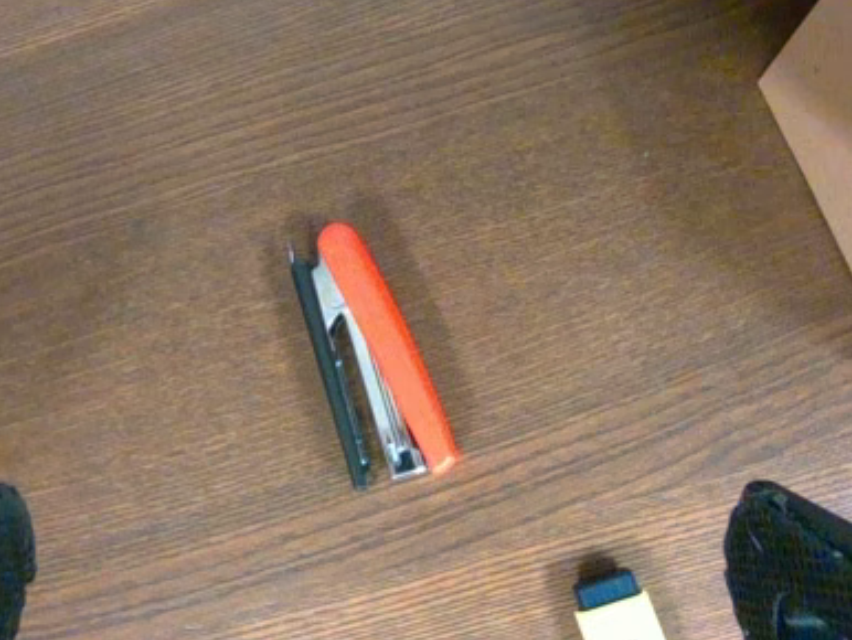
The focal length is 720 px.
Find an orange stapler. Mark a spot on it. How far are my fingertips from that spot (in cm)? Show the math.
Where the fingertips would meet: at (378, 518), depth ≈ 9.5 cm
Orange stapler: at (347, 303), depth ≈ 27.5 cm
Ahead = object depth - fingertip depth = 27.5 - 9.5 = 18.0 cm
Right of the fingertips ≈ -1.3 cm
Down from the fingertips ≈ -1.9 cm
Total distance = sqrt(ahead^2 + right^2 + down^2) = sqrt(18.0^2 + (-1.3)^2 + (-1.9)^2) = 18.1 cm
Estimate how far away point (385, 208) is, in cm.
30.7
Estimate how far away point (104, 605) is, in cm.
28.7
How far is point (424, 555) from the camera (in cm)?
27.3
